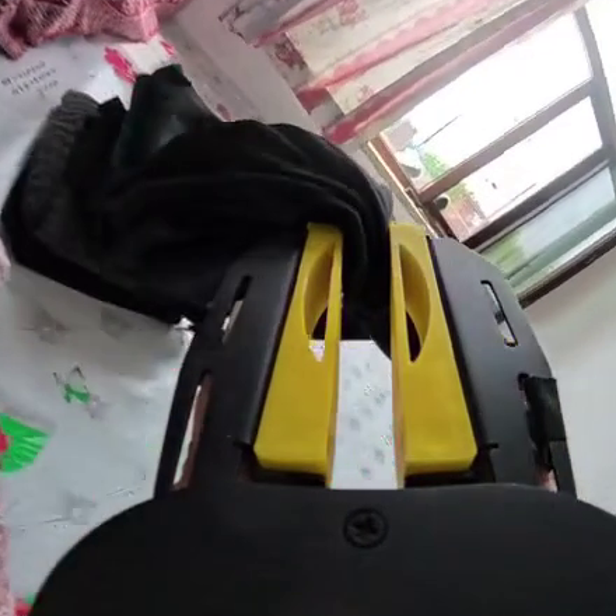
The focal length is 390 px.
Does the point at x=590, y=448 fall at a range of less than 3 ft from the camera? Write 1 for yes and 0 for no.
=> 0
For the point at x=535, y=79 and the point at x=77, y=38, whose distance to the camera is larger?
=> point at x=535, y=79
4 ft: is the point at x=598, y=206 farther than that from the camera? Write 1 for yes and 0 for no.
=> 1
